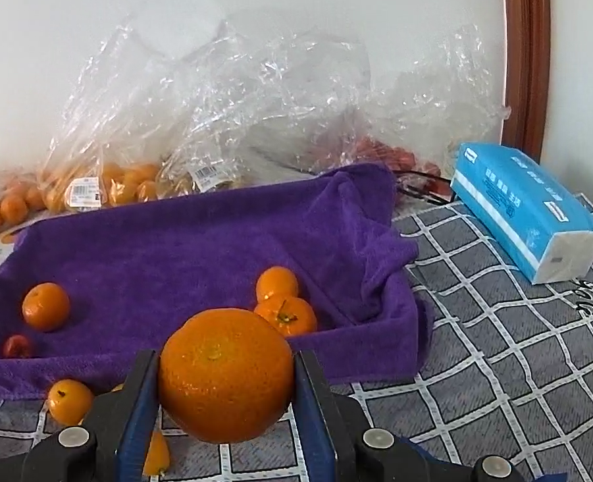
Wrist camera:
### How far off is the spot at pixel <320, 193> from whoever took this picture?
15.7 inches.

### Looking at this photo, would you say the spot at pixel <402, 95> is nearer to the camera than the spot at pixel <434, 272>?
Nope.

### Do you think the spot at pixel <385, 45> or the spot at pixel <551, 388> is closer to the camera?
The spot at pixel <551, 388>.

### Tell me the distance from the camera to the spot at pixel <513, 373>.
9.1 inches.

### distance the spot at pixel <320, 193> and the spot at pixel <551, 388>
10.8 inches.

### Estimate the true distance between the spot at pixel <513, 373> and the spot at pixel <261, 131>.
12.7 inches.

